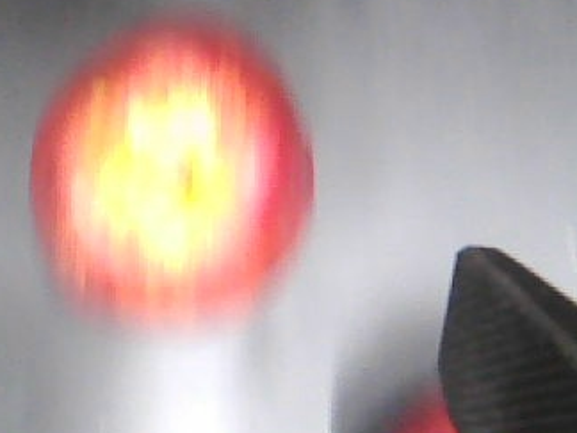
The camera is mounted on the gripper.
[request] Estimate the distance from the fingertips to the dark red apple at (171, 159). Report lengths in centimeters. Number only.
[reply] 7.6
